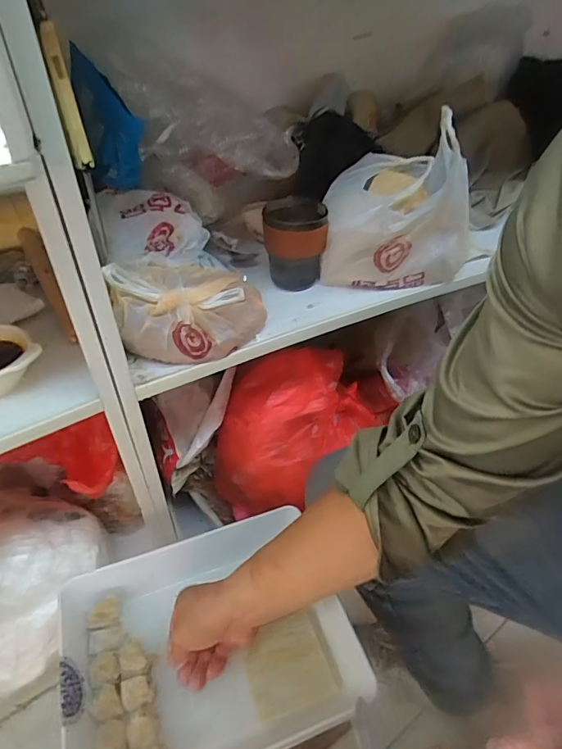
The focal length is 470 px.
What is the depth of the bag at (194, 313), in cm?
58.2
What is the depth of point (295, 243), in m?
0.630
